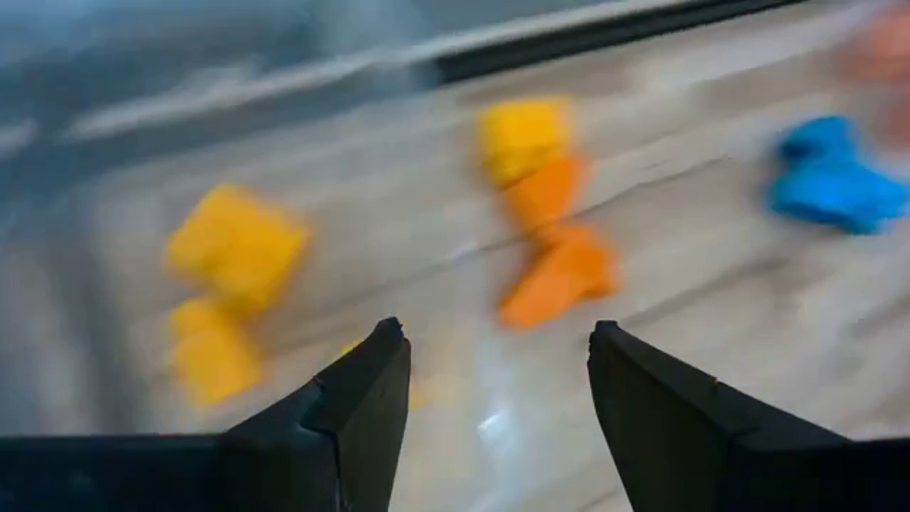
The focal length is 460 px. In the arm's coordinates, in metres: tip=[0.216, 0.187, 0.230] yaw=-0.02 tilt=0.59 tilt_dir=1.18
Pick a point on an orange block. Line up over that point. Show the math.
Orange block: at (559, 273)
Spot straight below the gripper: (399, 349)
Gap right in the picture ≈ 0.112 m
Gap up in the picture ≈ 0.053 m
Picture right, in the arm's axes = (cos(yaw), sin(yaw)) = (cos(-0.02), sin(-0.02)) = (1.000, -0.020)
Picture up, in the arm's axes = (-sin(yaw), cos(yaw)) = (0.020, 1.000)
Move = gap right × picture right + gap up × picture up = 0.112 × (1.000, -0.020) + 0.053 × (0.020, 1.000) = (0.113, 0.051) m
Target = tip + move = (0.216, 0.187) + (0.113, 0.051) = (0.329, 0.238) m
Length of the move = √(0.113² + 0.051²) = 0.124 m
Lined up already (within 0.02 m)? 0.124 ≥ 0.02, so no
